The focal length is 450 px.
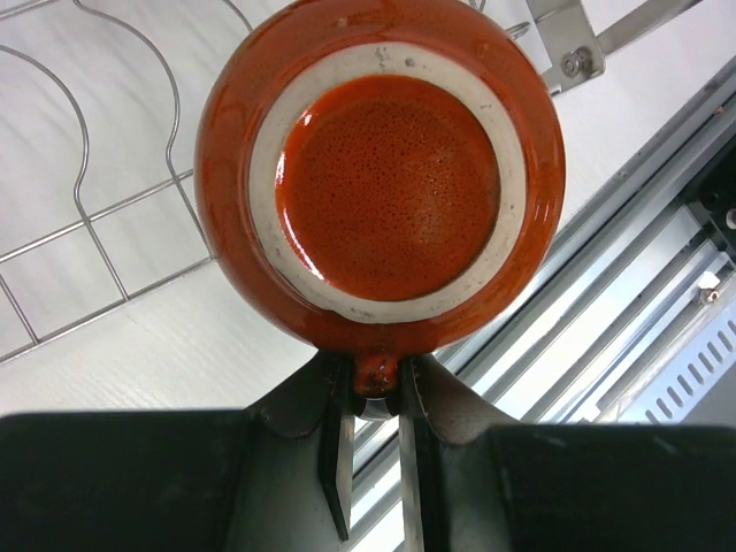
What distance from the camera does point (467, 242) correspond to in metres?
0.092

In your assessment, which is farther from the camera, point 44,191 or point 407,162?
point 44,191

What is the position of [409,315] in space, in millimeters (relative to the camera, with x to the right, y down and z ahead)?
(8, 8, 95)

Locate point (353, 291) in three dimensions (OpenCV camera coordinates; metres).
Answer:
(-0.004, 0.003, 0.093)

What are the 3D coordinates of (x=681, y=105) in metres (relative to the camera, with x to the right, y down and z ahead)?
(0.202, -0.113, 0.292)

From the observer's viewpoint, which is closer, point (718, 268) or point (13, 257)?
point (13, 257)

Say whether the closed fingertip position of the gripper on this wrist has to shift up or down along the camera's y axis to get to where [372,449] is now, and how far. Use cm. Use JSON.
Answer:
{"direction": "down", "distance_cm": 8.1}

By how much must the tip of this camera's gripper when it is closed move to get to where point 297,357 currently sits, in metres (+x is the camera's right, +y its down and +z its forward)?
(-0.043, 0.025, 0.098)

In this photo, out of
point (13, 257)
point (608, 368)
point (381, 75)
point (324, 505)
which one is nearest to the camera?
point (324, 505)

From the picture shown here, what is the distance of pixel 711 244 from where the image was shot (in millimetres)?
300

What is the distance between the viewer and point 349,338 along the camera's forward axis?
3.98 inches

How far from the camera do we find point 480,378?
0.888ft

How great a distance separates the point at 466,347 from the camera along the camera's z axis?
0.887 feet

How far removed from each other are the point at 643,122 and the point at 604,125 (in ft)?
0.096

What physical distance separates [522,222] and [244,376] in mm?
190

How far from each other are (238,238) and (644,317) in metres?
0.289

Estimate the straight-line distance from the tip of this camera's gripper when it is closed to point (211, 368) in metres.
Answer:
0.128

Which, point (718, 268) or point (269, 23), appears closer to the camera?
point (269, 23)

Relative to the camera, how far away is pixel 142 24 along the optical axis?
221mm

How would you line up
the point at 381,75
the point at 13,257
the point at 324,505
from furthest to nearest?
the point at 13,257 → the point at 381,75 → the point at 324,505

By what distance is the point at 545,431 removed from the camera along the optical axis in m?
0.033

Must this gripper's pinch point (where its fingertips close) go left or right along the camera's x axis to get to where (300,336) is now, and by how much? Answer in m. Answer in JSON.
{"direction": "left", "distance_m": 0.018}

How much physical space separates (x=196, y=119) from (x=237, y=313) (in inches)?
4.04

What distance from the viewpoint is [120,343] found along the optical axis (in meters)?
0.227

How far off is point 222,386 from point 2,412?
10.4cm

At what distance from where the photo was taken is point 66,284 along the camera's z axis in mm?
220
